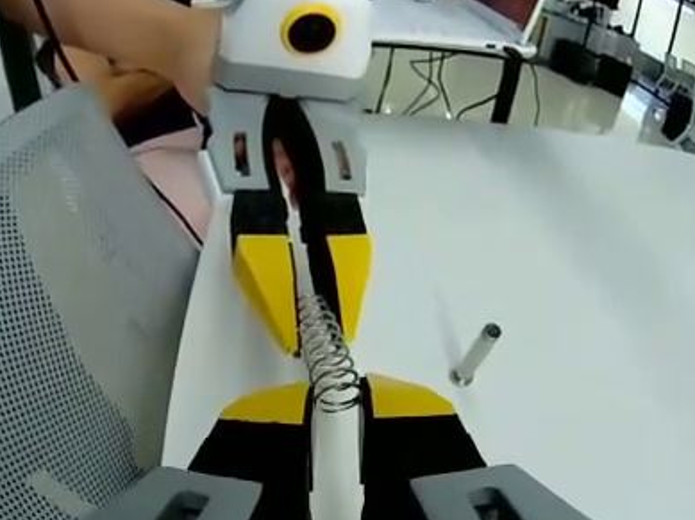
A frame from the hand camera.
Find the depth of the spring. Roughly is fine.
123 millimetres

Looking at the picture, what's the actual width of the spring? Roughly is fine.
17 millimetres

